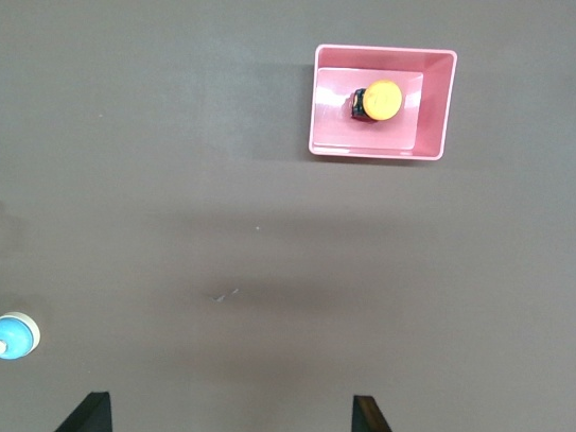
- in-plane offset from the gripper axis to the yellow cap at pixel 383,94: Right by 14 cm, up by 19 cm
- tool-frame up/down offset to the shallow pink plastic tray at pixel 414,133: Up by 17 cm
- the yellow cap at pixel 383,94 along-axis offset from the gripper tips: 27 cm
- remaining stroke from the fingertips to the shallow pink plastic tray at pixel 414,133: 35 cm
- the shallow pink plastic tray at pixel 414,133 horizontal side vs hand: Right
